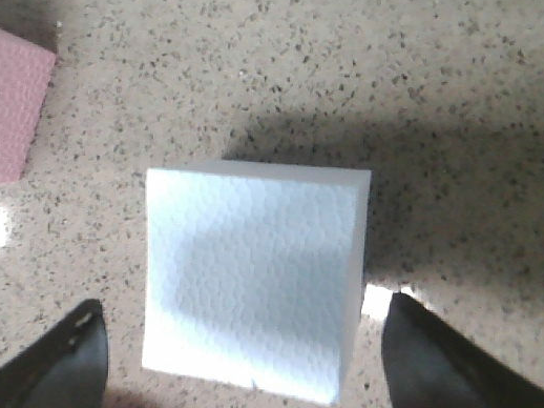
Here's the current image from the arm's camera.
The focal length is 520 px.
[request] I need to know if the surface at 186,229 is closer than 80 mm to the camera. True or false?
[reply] False
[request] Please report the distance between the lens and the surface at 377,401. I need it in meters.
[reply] Approximately 0.202 m
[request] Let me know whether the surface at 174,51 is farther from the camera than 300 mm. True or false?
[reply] False
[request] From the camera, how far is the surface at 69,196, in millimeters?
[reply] Approximately 222 mm
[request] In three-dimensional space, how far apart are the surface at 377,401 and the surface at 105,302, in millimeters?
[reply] Approximately 119 mm
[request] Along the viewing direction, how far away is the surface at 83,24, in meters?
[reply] Approximately 0.210 m
